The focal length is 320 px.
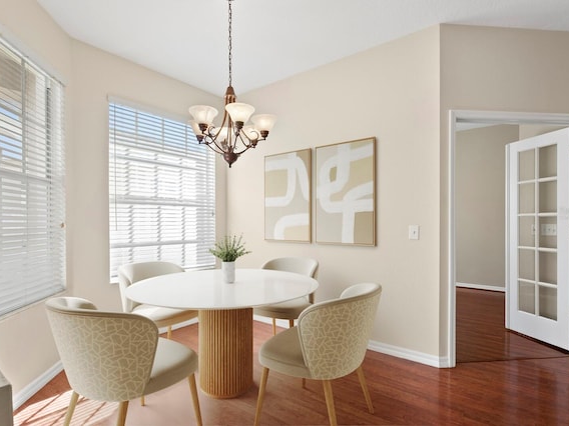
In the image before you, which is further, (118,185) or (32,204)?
(118,185)

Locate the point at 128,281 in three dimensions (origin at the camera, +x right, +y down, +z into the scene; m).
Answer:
(-1.28, 0.56, 2.57)

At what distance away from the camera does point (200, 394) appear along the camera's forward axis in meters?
2.17

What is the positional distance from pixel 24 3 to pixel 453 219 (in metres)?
3.48

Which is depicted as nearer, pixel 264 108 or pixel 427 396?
pixel 427 396

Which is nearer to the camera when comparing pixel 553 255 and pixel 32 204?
pixel 32 204

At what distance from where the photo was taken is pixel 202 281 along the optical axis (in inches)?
89.0

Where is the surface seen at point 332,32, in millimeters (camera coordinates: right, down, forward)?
(396, -1512, 2668)

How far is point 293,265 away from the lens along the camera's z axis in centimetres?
304

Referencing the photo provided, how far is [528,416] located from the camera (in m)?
1.95

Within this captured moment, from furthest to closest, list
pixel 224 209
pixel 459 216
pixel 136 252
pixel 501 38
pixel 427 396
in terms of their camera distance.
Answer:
pixel 459 216
pixel 224 209
pixel 136 252
pixel 501 38
pixel 427 396

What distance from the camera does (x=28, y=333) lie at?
7.02 ft

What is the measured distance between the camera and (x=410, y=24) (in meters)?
2.58

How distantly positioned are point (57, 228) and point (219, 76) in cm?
220

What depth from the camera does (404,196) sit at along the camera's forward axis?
2.78 meters

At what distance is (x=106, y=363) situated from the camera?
135 cm

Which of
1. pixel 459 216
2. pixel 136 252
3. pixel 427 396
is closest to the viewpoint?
pixel 427 396

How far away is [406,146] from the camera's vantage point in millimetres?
2767

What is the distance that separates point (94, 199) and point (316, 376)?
2457 millimetres

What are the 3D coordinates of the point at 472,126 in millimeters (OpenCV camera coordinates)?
(3062, -1415, 5263)

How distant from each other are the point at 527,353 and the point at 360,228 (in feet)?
5.98

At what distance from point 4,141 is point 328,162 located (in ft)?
8.31

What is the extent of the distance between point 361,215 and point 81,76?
110 inches
